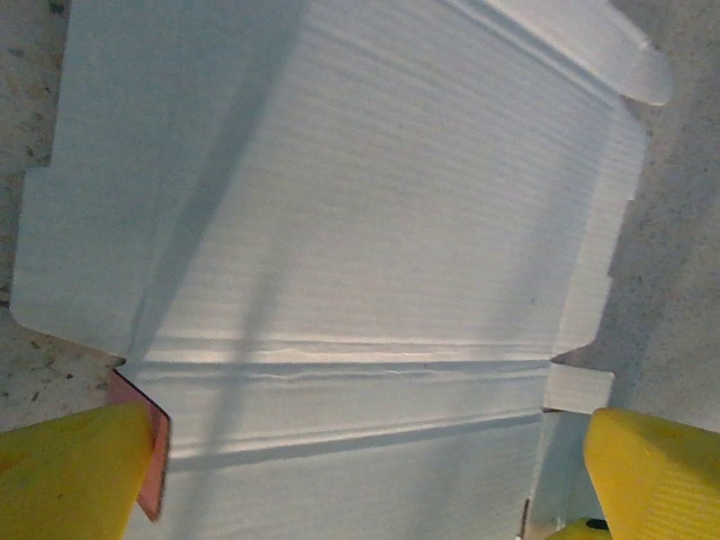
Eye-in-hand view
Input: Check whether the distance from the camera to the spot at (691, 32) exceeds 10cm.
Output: yep
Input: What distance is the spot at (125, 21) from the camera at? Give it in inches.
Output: 4.2in
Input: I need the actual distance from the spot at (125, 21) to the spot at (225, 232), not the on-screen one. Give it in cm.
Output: 5.7cm
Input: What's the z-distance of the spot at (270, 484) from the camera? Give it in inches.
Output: 5.6in
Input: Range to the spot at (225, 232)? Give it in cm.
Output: 12.5cm
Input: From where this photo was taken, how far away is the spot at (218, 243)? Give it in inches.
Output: 4.9in
